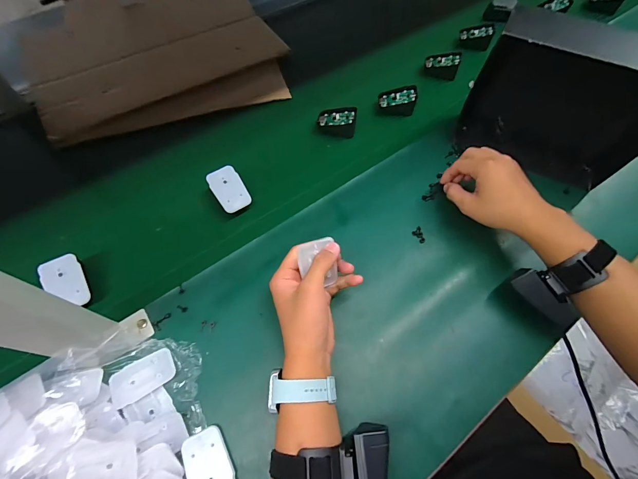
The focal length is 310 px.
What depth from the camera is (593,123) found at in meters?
0.457

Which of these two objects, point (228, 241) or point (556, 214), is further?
point (228, 241)

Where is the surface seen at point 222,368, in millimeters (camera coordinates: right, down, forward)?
(-115, 153, 375)

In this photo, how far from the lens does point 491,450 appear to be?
1.396ft

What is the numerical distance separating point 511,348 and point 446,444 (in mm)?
137

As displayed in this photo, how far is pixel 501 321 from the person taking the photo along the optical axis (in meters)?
0.395

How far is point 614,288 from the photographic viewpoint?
333 mm

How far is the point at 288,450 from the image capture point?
28.8 centimetres

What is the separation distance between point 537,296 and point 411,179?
0.791 feet

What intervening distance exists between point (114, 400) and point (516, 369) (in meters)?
0.461

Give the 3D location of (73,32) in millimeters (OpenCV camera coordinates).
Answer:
(-556, -469, 714)

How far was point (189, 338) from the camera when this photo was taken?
0.385 metres

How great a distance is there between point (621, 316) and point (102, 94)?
0.858 meters

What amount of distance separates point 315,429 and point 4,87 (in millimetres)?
773

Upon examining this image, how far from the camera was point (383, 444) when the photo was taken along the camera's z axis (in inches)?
11.35

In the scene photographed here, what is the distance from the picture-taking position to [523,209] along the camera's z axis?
1.258ft

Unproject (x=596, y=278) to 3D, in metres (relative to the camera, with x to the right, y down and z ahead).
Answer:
(0.294, 0.041, 0.334)

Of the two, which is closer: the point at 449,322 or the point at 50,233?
the point at 449,322

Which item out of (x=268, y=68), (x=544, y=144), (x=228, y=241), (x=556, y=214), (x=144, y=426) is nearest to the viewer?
(x=144, y=426)

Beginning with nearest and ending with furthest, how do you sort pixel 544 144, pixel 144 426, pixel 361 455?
pixel 361 455
pixel 144 426
pixel 544 144

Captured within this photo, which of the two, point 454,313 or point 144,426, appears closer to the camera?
point 144,426

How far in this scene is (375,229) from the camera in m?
0.467

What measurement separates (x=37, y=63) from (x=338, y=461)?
37.12 inches
